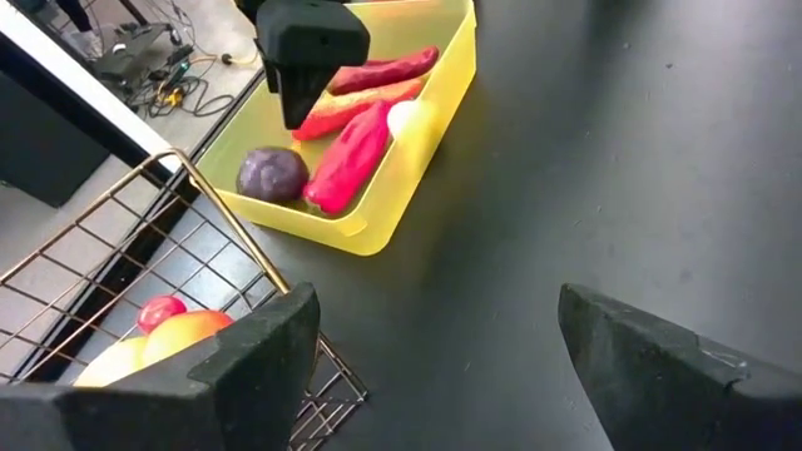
Say how the jaws should travel, in their own frame, to arrive at the red fruit located at (x=163, y=307).

195 mm to the left, 105 mm down, 171 mm forward

Quick sanity check: is the purple beet located at (x=273, y=171) closer than 650 mm to the end effector tips?

yep

